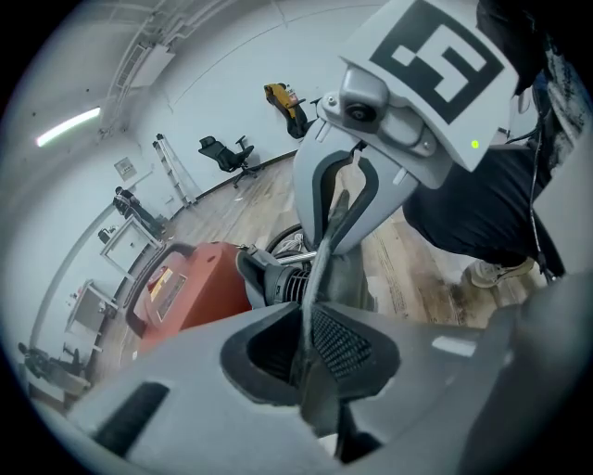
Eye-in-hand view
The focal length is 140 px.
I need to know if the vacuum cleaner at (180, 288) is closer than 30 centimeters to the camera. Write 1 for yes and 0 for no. 1
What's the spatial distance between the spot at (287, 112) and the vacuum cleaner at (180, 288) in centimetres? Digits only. 222.4
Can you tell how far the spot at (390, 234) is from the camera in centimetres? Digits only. 59.6
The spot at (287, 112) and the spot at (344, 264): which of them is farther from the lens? spot at (287, 112)
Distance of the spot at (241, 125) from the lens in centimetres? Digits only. 205.7
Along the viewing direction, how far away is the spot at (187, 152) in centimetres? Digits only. 243.7
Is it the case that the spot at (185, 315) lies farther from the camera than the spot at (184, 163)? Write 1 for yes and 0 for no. 0
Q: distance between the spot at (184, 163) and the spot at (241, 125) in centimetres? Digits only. 189.4
